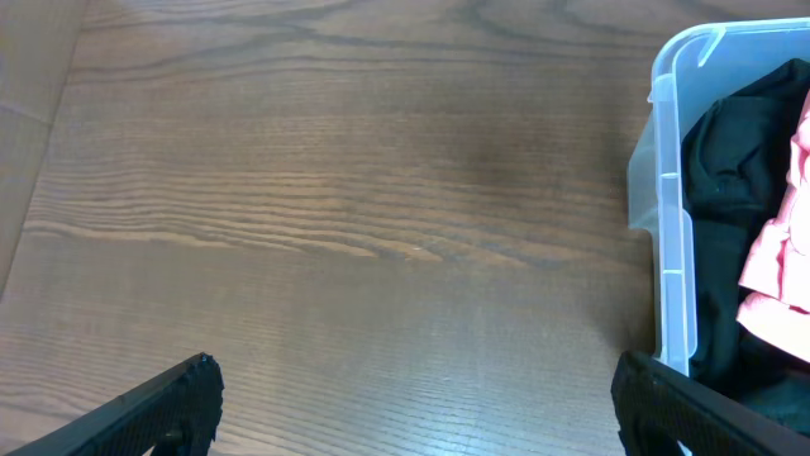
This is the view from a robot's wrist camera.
* **the black garment at (735,147) horizontal side vs hand:** Right.
* **the pink garment at (775,309) ahead of fingertips along the gripper's axis:** 0.11 metres.
* **the pink garment at (775,309) left-right relation to gripper:** Right.
* **forward distance from the jaw tips along the gripper's pointing direction to the black garment at (735,147):** 0.18 metres.
